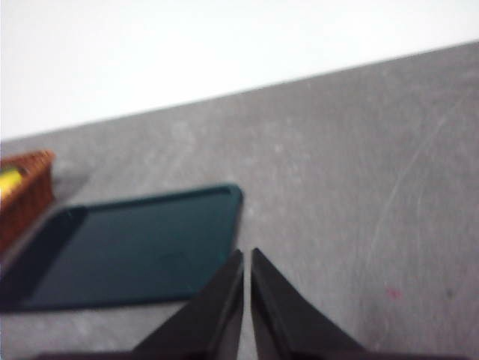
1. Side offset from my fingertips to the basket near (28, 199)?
Left: 293 millimetres.
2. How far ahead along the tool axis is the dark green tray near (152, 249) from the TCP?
202 millimetres.
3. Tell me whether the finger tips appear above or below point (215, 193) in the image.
Below.
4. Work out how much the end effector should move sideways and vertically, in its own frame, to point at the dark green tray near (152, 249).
Left: 99 millimetres / down: 126 millimetres.
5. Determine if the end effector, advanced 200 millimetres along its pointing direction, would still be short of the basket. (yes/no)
Yes.
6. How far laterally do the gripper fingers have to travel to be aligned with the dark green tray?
Left: 99 millimetres.
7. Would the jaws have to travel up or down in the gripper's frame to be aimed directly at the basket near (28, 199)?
Down.
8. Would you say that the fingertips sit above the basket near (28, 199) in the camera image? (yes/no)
No.
